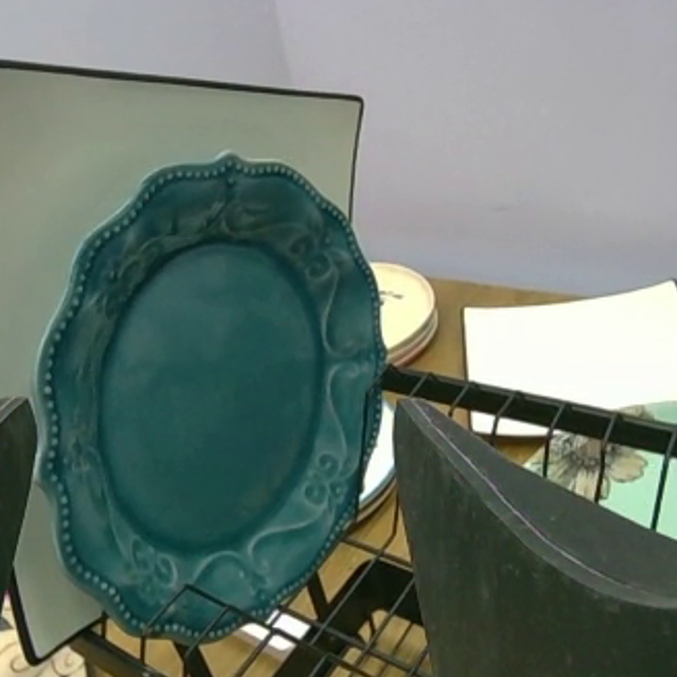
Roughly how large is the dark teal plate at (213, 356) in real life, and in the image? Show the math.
Real span: about 19.1 cm
Edge pixels: (187, 636), (231, 155)
Apparent span = sqrt((231 - 187)^2 + (636 - 155)^2) = 483 px
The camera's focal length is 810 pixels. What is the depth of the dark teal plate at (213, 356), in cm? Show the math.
Depth = focal length * real span / apparent span = 810 * 19.1 / 483 = 32.0 cm
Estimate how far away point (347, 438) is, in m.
0.401
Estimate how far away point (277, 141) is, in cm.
37.0
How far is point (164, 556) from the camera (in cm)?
32.4
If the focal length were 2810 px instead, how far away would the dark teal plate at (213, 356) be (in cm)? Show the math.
Depth = focal length * real span / apparent span = 2810 * 19.1 / 483 = 111.1 cm
